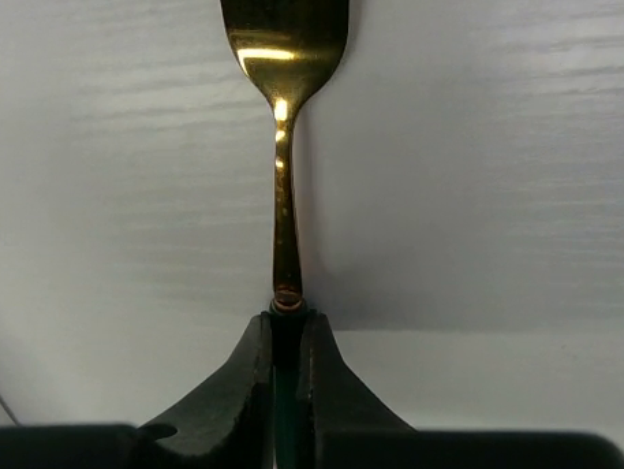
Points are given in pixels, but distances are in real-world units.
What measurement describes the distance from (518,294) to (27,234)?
0.438ft

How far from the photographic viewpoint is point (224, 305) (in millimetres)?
155

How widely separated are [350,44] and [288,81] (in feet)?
0.04

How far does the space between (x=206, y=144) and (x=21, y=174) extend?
5.4 cm

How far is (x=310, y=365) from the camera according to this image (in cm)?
10.2

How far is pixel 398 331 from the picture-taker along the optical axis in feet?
0.48

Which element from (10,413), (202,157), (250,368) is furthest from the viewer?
(10,413)

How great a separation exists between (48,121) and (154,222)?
3.4 centimetres

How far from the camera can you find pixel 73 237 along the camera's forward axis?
149 millimetres

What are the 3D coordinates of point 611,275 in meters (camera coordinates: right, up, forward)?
(0.070, -0.010, 0.125)

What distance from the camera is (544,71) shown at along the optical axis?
10.2cm

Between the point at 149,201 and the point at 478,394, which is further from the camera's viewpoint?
the point at 478,394

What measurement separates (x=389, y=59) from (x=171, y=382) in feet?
0.43

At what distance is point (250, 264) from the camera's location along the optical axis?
5.64 inches

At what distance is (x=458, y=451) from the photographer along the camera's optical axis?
33mm

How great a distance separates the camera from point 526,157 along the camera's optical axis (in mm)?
112

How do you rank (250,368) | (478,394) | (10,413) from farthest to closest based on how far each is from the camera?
(10,413)
(478,394)
(250,368)

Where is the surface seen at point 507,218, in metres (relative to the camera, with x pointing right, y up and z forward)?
(0.044, 0.004, 0.121)

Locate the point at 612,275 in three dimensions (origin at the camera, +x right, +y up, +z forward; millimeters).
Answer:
(70, -10, 125)

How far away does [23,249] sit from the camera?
15.6cm

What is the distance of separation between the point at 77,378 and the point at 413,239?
13.5cm

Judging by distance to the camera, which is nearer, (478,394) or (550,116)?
(550,116)

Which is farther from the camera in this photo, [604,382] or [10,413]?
[10,413]
